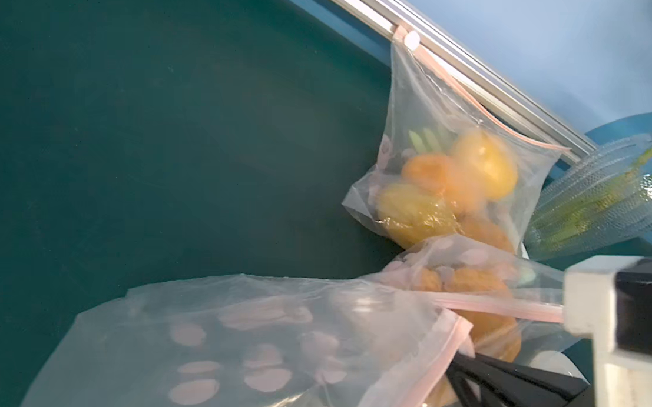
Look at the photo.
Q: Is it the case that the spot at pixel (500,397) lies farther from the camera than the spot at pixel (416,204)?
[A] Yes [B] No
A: B
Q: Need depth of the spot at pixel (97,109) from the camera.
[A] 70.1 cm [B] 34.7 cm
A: B
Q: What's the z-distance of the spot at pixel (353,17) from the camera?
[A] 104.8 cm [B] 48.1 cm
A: B
